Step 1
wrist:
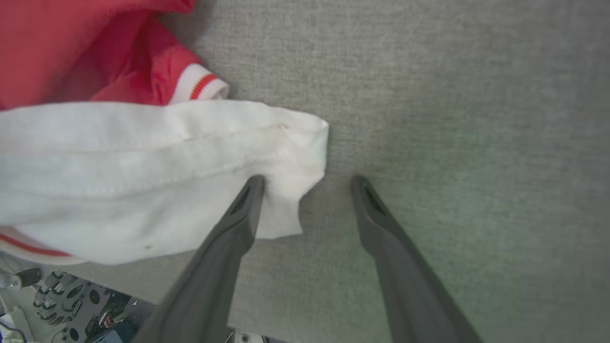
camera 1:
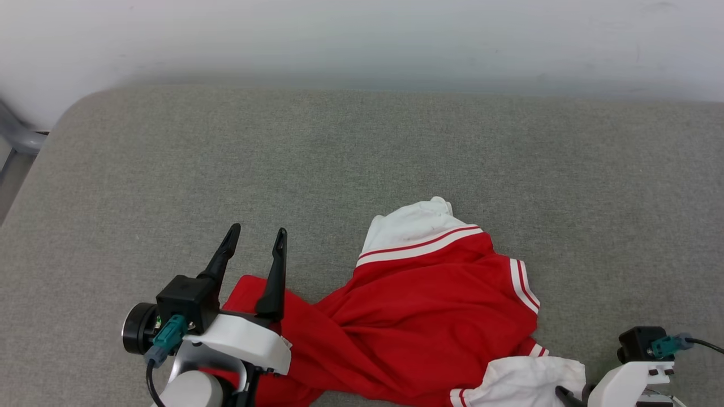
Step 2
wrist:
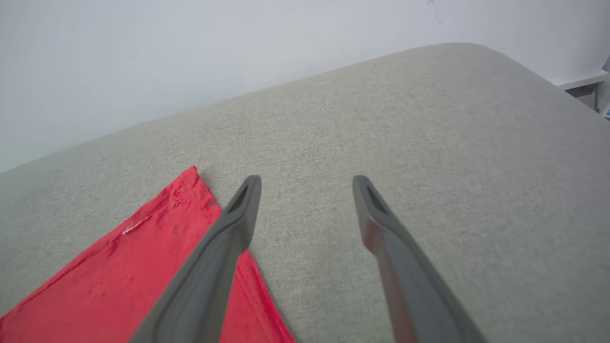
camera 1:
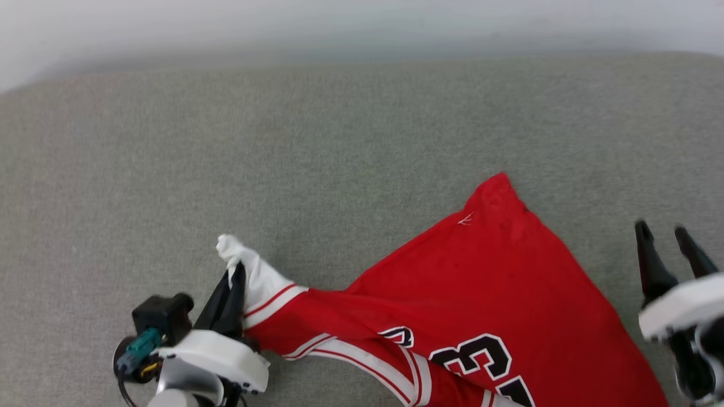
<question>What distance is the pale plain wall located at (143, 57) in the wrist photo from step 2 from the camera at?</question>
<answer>46.9 centimeters</answer>
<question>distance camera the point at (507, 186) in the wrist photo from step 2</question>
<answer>17.4 centimeters</answer>
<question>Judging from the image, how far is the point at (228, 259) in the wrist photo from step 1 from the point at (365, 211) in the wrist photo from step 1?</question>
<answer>4.9 centimeters</answer>
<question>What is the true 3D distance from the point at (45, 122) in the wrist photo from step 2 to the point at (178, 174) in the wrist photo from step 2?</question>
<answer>58.8 centimeters</answer>
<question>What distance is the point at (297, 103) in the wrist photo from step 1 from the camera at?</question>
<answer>11.5 centimeters</answer>
